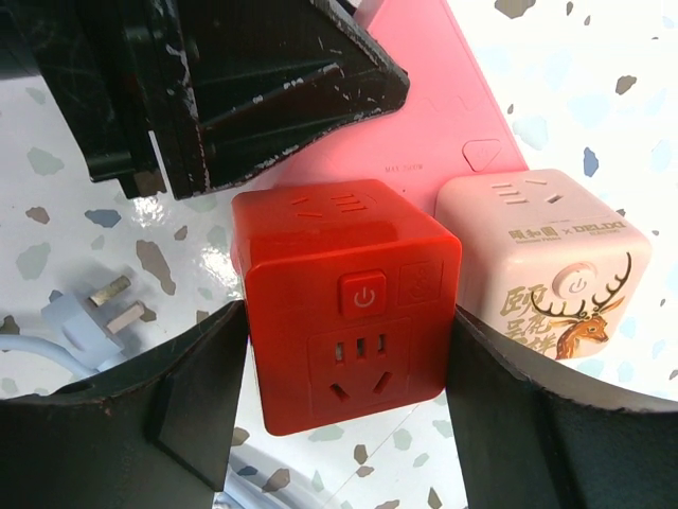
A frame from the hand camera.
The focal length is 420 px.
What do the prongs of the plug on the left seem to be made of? The prongs seem to be made of metal.
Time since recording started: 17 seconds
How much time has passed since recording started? 17 seconds
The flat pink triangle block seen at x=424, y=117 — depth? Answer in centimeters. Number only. 15.6
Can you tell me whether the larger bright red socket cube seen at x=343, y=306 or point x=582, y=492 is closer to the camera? point x=582, y=492
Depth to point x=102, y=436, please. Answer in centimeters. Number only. 6.1
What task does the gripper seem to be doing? Grasping a red socket cube
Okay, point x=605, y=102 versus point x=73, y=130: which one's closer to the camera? point x=73, y=130
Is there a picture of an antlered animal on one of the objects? Yes, a deer
